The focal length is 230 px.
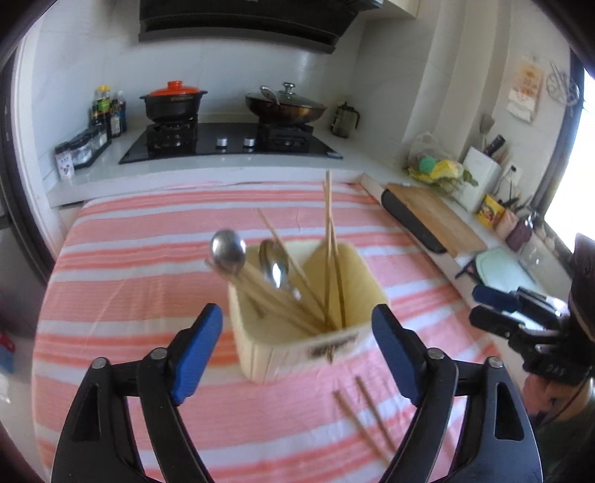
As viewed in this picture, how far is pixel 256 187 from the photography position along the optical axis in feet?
1.981

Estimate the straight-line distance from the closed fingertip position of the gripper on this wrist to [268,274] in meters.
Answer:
0.119

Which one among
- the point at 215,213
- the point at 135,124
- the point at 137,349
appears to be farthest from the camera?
the point at 135,124

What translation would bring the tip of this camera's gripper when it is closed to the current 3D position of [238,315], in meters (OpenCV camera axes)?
(-0.052, 0.029, 0.068)

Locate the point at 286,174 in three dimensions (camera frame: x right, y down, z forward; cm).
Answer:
(-2.5, -20.4, 63.8)

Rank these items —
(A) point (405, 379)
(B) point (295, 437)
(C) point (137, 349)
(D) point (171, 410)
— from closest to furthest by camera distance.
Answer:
(D) point (171, 410), (A) point (405, 379), (B) point (295, 437), (C) point (137, 349)

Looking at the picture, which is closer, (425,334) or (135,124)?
(425,334)

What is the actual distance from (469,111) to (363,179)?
0.584m

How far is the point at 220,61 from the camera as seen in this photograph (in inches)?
29.06

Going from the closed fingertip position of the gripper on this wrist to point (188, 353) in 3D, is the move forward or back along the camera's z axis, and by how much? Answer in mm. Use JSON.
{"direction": "back", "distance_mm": 53}

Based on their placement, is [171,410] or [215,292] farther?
[215,292]

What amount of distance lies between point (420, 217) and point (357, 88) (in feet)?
2.763

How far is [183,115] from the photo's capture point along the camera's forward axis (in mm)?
626

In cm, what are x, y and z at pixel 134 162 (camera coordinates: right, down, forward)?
(-46.8, -24.3, 51.4)

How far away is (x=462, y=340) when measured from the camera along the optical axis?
1.133ft

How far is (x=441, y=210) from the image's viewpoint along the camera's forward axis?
0.595m

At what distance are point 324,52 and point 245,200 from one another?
0.882m

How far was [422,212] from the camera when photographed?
54.7 cm

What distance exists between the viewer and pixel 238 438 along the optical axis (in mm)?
192

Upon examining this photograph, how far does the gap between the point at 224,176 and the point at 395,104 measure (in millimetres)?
766

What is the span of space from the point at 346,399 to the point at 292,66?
123.3cm

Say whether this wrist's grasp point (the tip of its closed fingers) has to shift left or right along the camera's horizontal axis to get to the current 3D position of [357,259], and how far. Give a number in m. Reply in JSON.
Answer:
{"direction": "right", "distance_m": 0.078}

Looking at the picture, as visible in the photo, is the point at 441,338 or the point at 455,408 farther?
the point at 441,338

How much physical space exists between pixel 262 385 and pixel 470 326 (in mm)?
446

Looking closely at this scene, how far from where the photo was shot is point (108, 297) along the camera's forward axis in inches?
10.86

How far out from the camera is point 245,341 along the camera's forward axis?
18.7 centimetres

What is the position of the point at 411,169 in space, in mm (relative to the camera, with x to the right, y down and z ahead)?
(478, -315, 825)
